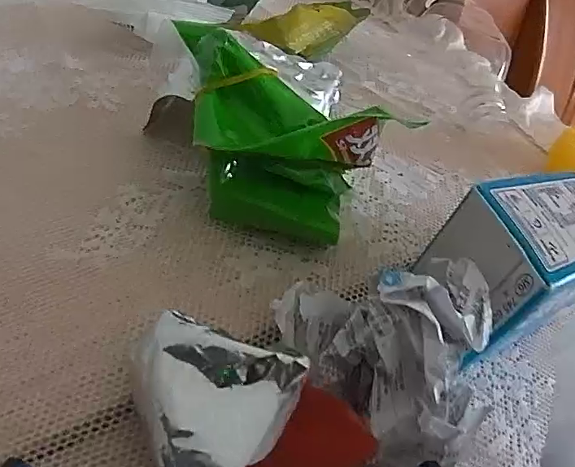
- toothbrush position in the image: No toothbrush visible.
- real distance pixel [263, 280] to pixel [168, 204]: 0.047 m.
- farther item, pixel [21, 383] vs pixel [520, 6]: Pixel [520, 6].
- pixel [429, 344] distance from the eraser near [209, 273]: No eraser visible.
